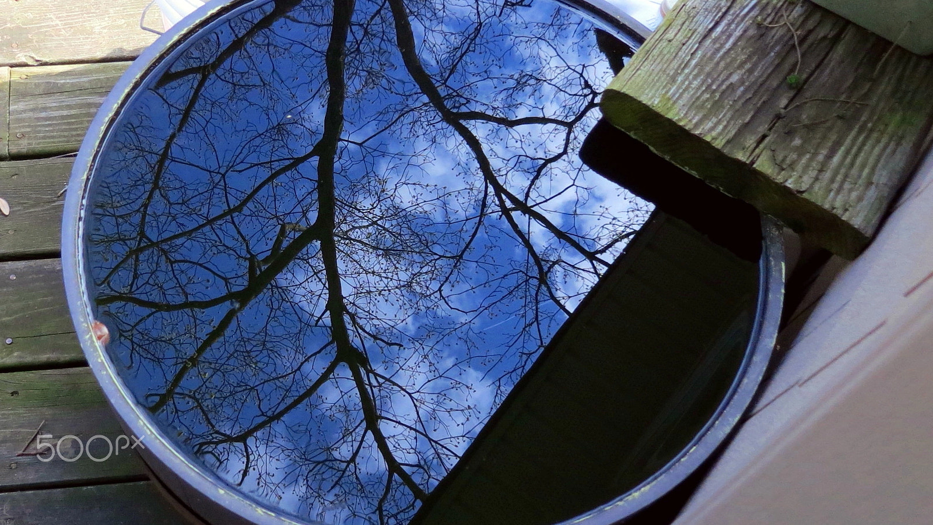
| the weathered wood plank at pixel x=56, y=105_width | 13 cm |
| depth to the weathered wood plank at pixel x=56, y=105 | 113 cm |
